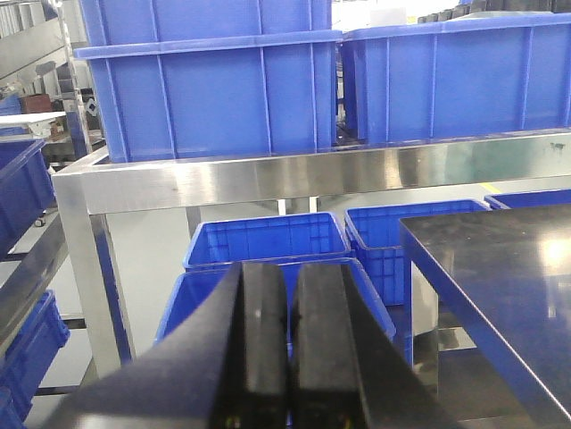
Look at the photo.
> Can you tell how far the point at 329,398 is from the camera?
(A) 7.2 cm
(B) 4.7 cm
(A) 7.2 cm
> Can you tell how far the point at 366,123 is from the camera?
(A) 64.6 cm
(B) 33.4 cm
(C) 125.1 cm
(A) 64.6 cm
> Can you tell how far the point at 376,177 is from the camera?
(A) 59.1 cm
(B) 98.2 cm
(A) 59.1 cm
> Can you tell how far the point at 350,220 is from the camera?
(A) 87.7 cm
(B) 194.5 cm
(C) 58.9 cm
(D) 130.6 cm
(D) 130.6 cm
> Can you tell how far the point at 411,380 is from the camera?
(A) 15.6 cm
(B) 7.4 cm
(B) 7.4 cm
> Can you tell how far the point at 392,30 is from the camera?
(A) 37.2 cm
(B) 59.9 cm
(B) 59.9 cm
